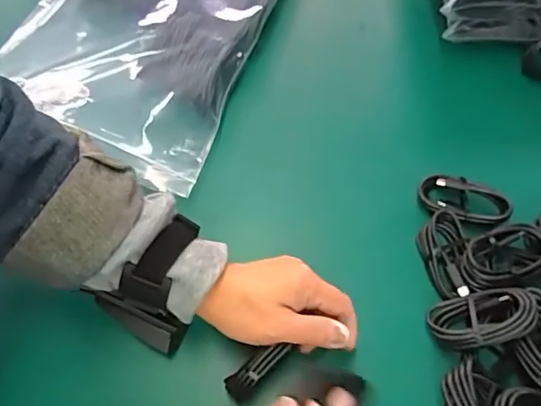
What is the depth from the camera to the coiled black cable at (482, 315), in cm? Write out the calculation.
Edges: (429, 332), (538, 306)
Physical size across the line of sight: about 8.4 cm
Size in pixels = sqrt((538 - 429)^2 + (332 - 306)^2) = 112 px
Focal length: about 530 px
Depth = focal length * physical size / size in pixels = 530 * 8.4 / 112 = 39.8 cm
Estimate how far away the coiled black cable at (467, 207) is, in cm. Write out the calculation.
Edges: (417, 188), (512, 211)
Physical size across the line of sight: about 8.3 cm
Size in pixels = sqrt((512 - 417)^2 + (211 - 188)^2) = 98 px
Depth = focal length * physical size / size in pixels = 530 * 8.3 / 98 = 44.9 cm
